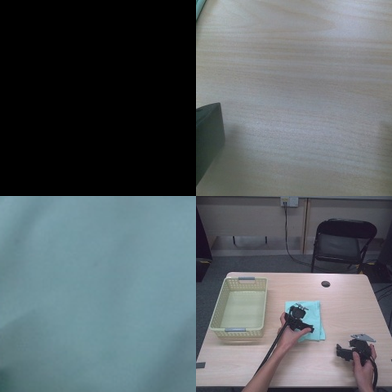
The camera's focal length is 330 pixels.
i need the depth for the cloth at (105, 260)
129 mm.
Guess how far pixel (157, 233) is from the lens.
134 mm.
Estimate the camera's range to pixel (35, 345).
118 mm.
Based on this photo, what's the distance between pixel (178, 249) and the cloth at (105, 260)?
30 mm.
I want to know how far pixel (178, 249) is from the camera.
131 mm.
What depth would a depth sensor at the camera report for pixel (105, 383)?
114 mm.
